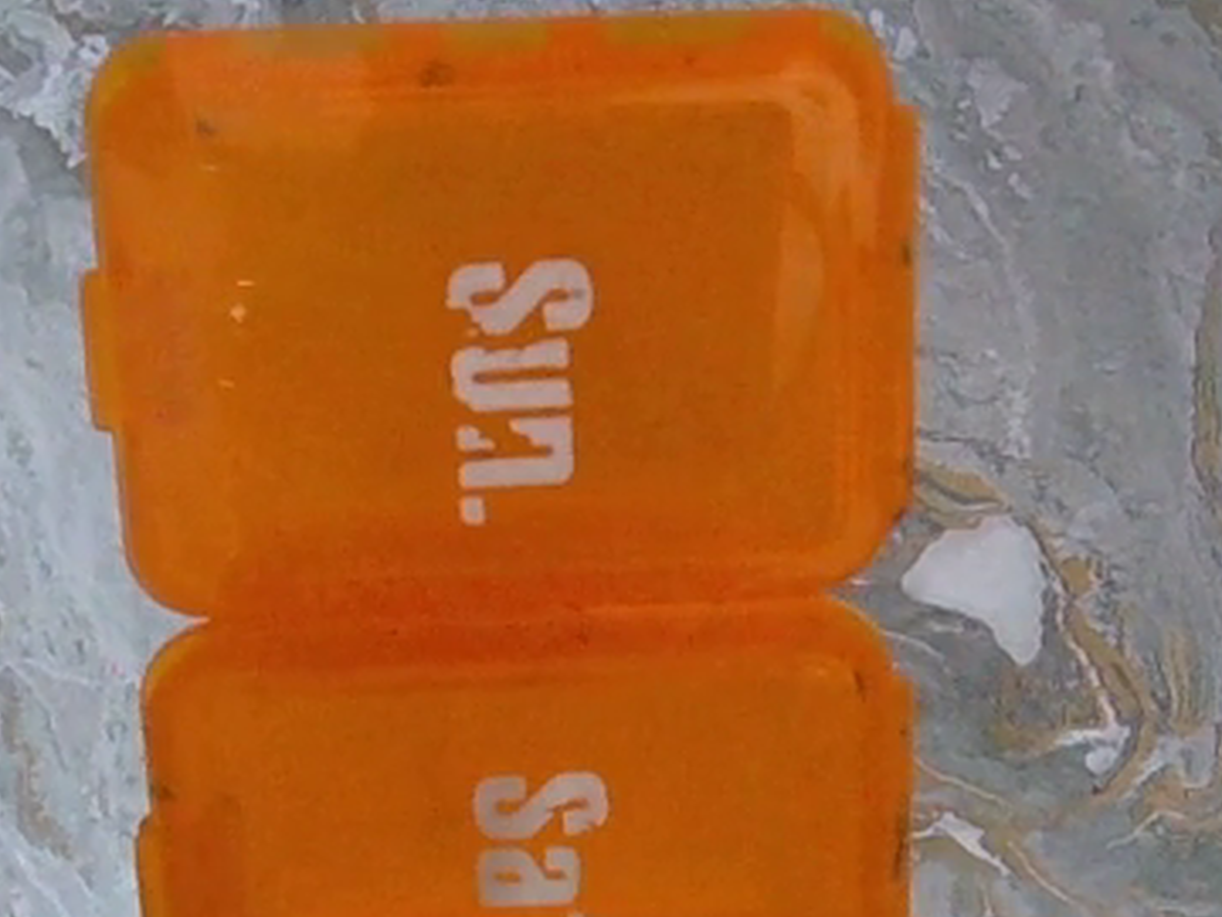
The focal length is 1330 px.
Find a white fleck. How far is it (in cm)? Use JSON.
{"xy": [982, 572], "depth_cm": 19.6}
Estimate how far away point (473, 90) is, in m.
0.062
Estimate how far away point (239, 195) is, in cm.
6.3
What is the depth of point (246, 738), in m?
0.067
